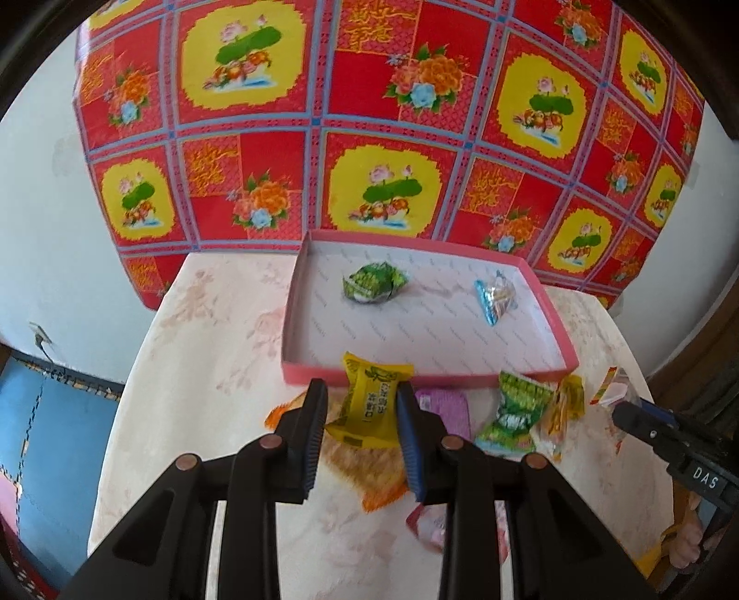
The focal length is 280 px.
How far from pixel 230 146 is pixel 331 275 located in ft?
0.565

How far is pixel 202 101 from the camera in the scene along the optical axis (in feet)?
0.574

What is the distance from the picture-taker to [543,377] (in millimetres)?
219

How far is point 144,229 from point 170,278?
0.083m

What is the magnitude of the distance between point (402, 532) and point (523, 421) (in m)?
0.115

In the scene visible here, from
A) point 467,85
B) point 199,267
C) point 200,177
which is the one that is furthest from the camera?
point 199,267

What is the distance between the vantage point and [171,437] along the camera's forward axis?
0.531 feet

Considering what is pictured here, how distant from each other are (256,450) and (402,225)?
278mm

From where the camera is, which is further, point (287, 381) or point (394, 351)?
point (394, 351)

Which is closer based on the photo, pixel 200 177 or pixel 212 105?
pixel 212 105

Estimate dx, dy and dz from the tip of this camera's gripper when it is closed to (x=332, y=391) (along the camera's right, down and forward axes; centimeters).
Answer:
(-1.9, 2.4, 7.8)

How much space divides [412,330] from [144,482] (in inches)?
10.36

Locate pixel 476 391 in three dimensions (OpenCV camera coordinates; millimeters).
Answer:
(103, 66, 224)

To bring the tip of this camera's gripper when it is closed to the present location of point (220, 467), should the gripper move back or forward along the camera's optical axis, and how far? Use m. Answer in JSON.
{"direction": "back", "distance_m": 0.061}

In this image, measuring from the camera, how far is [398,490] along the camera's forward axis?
15.2 cm

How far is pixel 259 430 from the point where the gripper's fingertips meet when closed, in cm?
10.0

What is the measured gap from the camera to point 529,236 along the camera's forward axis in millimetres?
304

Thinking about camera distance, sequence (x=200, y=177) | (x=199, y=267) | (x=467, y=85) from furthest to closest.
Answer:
(x=199, y=267) > (x=200, y=177) > (x=467, y=85)

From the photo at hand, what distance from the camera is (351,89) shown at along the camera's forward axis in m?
0.187

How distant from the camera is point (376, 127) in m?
0.216

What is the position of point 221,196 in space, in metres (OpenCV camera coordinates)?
(-0.145, -0.125, 0.257)

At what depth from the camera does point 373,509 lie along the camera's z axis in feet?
0.476

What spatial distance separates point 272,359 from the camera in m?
0.224

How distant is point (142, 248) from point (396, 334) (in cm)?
34.0

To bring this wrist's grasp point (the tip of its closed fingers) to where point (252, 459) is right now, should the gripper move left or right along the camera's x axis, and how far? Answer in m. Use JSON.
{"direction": "left", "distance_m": 0.029}

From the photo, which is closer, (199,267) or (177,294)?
(177,294)

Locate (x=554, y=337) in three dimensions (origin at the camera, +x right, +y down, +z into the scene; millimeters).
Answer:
(219, 25, 260)
